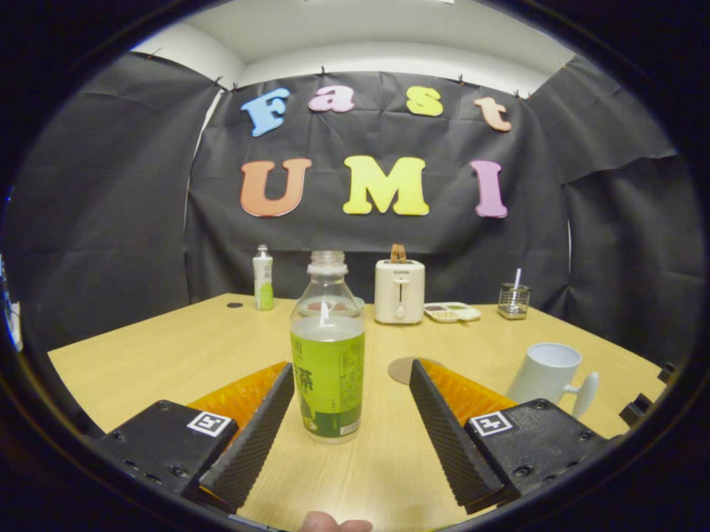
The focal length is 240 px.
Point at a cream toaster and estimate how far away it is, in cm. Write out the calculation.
Location: (399, 291)
Endpoints: (374, 291), (424, 292)
Size in the image = sqrt((424 - 374)^2 + (292 - 291)^2) = 50 px
Real size ≈ 12.2 cm
Depth = focal length * real size / size in the image = 240 * 12.2 / 50 = 58.6 cm
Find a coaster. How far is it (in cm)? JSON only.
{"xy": [401, 369], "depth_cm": 33.7}
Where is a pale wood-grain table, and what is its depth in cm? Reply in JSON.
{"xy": [171, 355], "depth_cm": 28.2}
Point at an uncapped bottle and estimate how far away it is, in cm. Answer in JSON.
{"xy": [328, 355], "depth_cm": 15.2}
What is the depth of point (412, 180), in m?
0.853
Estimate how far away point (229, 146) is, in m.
0.824
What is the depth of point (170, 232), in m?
0.723
